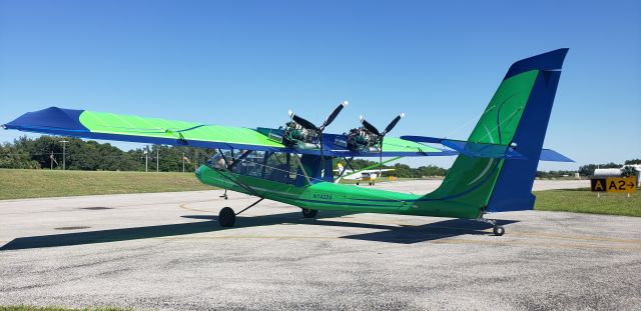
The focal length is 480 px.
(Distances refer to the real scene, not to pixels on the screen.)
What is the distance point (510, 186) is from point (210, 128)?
35.0 ft

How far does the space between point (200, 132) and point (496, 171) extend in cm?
983

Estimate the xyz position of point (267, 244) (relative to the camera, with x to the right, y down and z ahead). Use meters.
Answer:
(-1.50, 2.55, 13.60)

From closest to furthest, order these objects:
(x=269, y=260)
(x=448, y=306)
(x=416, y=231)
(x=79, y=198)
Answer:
(x=448, y=306), (x=269, y=260), (x=416, y=231), (x=79, y=198)

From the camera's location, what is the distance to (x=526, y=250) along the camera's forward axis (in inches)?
485

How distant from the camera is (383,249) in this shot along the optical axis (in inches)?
498

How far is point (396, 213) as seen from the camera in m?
15.8

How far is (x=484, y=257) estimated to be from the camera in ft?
36.9

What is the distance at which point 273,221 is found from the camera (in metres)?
20.1

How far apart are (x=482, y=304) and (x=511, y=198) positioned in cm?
780

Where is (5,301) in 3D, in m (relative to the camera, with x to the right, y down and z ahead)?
(-5.02, 2.33, 7.57)

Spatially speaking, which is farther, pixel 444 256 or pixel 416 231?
pixel 416 231

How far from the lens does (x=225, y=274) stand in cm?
959

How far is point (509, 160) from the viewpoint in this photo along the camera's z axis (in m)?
14.0

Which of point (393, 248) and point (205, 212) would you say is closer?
point (393, 248)

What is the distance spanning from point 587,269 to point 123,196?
35498 mm

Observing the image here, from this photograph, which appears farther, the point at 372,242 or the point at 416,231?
the point at 416,231

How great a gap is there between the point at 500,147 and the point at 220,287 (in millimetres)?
8547

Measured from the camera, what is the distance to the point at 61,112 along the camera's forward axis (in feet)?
45.4

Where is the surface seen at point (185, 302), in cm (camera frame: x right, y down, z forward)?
(-213, 233, 751)

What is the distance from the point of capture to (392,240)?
14.3 meters

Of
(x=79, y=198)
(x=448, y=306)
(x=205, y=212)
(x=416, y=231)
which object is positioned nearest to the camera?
(x=448, y=306)

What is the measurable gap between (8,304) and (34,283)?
1.58 m
